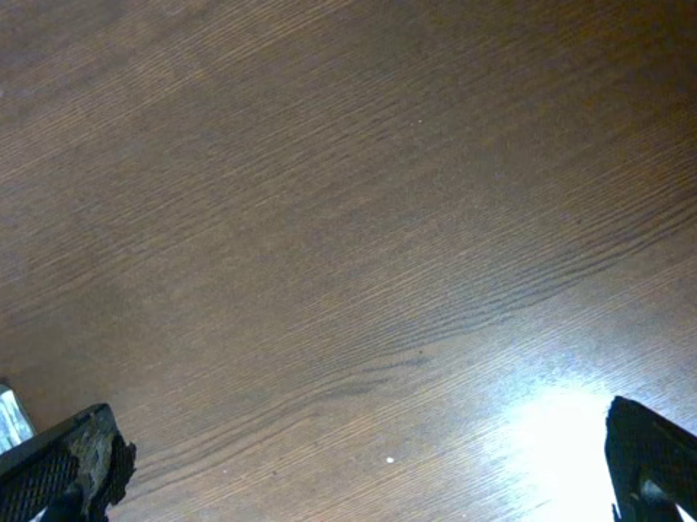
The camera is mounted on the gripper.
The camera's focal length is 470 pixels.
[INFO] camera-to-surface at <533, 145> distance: 14.5 in
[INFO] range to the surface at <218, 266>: 14.4 in
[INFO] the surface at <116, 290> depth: 14.3 in
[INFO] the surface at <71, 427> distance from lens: 3.2 in
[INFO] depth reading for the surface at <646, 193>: 14.7 in
